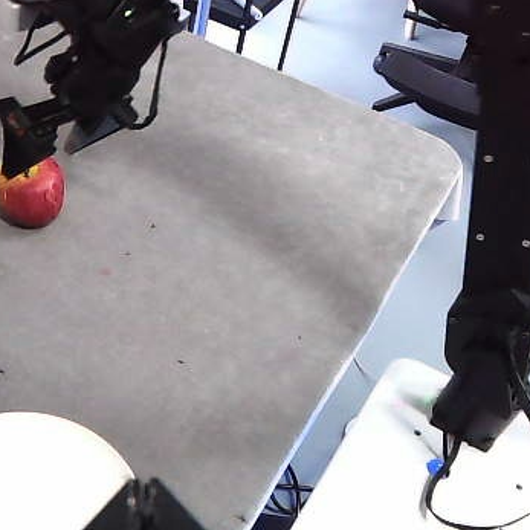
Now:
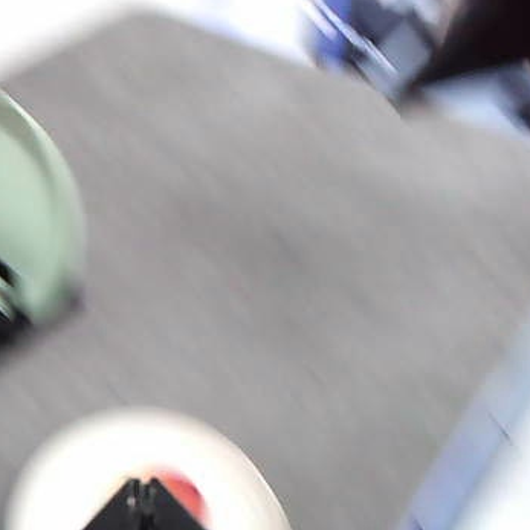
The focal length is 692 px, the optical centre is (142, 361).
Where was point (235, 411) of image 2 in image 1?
[106, 402]
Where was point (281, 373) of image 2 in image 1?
[150, 360]
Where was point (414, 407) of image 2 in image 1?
[274, 388]
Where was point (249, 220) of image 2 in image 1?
[117, 198]
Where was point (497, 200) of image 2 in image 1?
[352, 176]
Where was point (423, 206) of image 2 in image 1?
[284, 183]
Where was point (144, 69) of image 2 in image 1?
[3, 26]
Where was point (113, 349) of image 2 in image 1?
out of view
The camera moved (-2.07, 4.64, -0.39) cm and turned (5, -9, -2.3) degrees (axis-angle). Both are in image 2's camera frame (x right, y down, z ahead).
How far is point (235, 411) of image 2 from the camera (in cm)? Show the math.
Match in image 1: (106, 402)
Lens distortion: small
With the camera's turn undone = (106, 402) rotated by (-5, 9, 2.3) degrees = (212, 464)
Shift in y = 464 − 411 = 53 px
Pixels from centre = 464 − 361 = 103 px
Depth = (focal length × move down − pixels from centre × move ahead) / shift = (692 × 4.64 − 103 × (-0.39)) / 53 = (3210.88 − (-40.17)) / 53 = 3251.05 / 53 = 61.3 cm
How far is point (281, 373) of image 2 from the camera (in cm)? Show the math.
Match in image 1: (150, 360)
Lens distortion: small
With the camera's turn undone = (150, 360) rotated by (-5, 9, 2.3) degrees = (259, 424)
Shift in y = 424 − 373 = 51 px
Pixels from centre = 424 − 361 = 63 px
Depth = (focal length × move down − pixels from centre × move ahead) / shift = (692 × 4.64 − 63 × (-0.39)) / 51 = (3210.88 − (-24.57)) / 51 = 3235.45 / 51 = 63.4 cm
